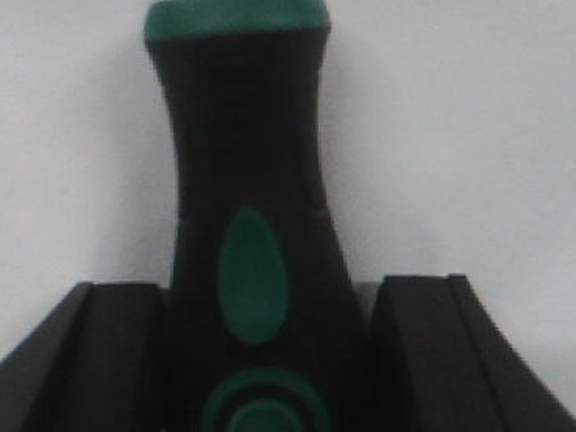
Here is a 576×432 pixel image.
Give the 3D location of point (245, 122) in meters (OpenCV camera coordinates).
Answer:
(-0.005, -0.012, 0.097)

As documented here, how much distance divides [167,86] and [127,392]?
1.50 inches

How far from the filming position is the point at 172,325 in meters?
0.104

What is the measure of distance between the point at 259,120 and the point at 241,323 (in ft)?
0.085

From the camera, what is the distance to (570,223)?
0.420ft

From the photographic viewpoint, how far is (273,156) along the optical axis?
0.099 metres

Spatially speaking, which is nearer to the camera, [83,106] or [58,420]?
[58,420]

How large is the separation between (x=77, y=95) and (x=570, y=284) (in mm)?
86

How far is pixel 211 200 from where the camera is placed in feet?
0.327

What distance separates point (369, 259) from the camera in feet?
0.418

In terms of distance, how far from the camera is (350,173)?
12.4 cm

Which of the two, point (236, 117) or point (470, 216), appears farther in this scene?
point (470, 216)

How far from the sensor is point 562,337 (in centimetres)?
13.3

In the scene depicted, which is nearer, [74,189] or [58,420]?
[58,420]

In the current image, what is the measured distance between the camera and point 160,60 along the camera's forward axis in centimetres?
9.7

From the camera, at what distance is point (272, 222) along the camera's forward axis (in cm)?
9.9

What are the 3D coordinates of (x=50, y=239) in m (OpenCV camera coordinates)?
(-0.038, 0.004, 0.125)

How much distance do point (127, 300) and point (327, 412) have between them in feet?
0.098

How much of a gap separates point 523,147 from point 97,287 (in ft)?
0.228

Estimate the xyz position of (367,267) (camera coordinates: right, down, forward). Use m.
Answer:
(0.013, 0.008, 0.128)

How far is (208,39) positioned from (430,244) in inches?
2.15
